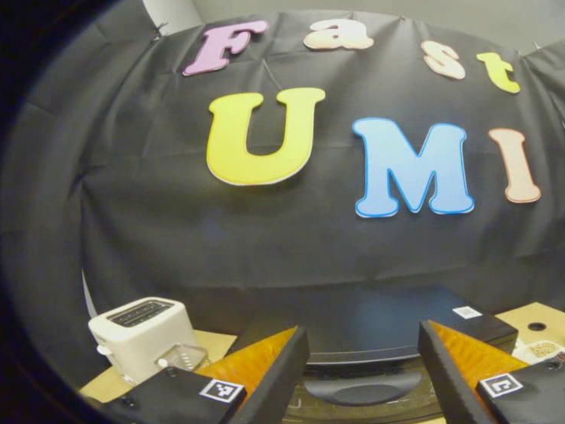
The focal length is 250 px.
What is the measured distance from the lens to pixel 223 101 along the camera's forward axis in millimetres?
679

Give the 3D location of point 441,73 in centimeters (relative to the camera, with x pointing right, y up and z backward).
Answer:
(52.5, 59.8, -61.3)

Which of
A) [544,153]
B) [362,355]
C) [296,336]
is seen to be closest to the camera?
[296,336]

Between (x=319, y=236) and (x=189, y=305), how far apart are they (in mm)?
449

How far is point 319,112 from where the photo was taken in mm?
641

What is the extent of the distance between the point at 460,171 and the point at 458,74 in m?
0.490

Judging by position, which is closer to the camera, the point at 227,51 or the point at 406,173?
the point at 406,173

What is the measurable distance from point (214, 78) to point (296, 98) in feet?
1.092

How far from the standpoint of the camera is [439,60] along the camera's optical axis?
2.045ft

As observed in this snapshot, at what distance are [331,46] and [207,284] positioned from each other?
96.5 cm

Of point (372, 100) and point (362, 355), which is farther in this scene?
point (372, 100)

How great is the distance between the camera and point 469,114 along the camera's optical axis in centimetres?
58.1

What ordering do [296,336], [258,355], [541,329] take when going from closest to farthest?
[258,355]
[296,336]
[541,329]

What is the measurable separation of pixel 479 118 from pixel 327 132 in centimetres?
55.1

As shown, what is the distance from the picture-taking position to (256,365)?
0.323ft

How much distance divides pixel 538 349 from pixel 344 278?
527 millimetres

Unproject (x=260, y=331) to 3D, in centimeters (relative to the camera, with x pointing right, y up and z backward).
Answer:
(-4.1, -17.8, -29.3)

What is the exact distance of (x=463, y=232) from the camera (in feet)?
1.753

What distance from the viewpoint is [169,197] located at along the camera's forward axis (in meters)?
0.653

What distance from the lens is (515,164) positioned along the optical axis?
52.6 cm

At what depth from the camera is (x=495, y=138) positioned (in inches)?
21.83

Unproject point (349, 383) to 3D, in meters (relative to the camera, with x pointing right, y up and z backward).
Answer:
(0.049, -0.192, -0.179)
